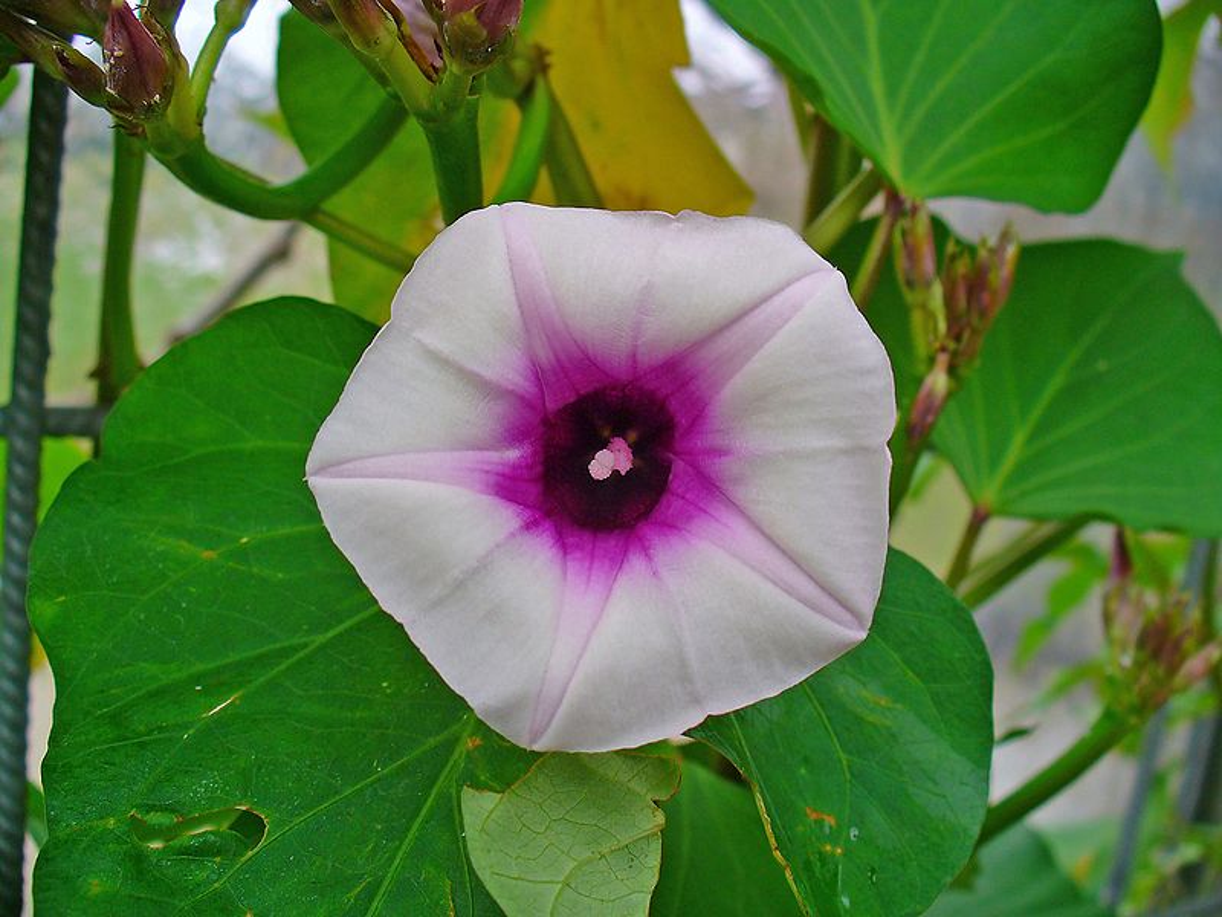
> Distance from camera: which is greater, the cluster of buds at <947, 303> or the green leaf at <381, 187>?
the green leaf
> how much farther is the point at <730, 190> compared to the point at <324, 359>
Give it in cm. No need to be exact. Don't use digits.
five centimetres
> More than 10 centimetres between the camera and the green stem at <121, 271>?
yes
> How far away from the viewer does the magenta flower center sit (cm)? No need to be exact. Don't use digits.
seventeen centimetres
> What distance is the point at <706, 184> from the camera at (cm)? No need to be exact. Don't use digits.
twenty-three centimetres
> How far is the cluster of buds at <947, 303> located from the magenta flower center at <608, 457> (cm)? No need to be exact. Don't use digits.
four centimetres
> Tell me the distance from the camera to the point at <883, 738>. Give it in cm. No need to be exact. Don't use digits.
eighteen centimetres
